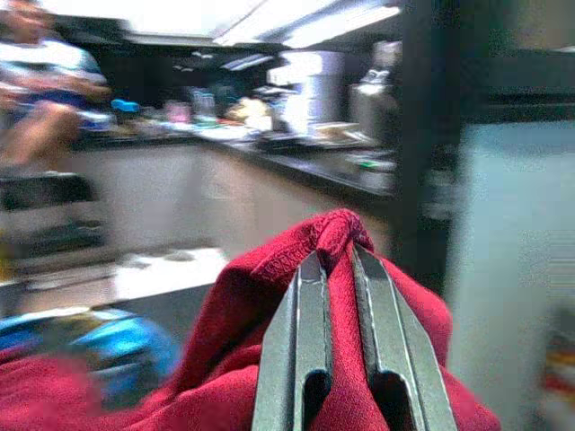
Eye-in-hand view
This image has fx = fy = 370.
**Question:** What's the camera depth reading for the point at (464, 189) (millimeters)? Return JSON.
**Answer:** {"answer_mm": 543}

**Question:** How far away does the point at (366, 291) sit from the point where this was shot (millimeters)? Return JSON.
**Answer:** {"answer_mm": 85}

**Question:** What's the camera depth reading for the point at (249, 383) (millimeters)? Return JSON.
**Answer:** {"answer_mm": 84}

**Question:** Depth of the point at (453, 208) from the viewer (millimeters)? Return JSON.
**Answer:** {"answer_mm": 559}

